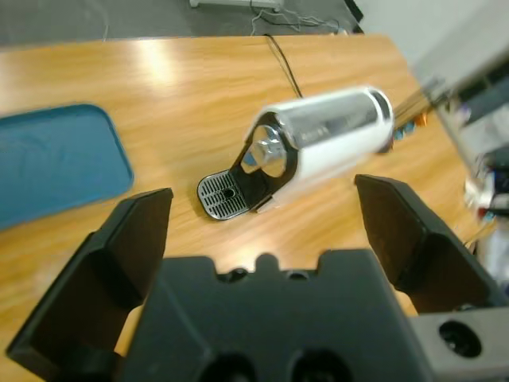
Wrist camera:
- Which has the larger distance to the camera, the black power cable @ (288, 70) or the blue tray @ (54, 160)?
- the black power cable
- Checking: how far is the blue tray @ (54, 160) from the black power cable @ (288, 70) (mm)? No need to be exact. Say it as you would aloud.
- five hundred thirty-eight millimetres
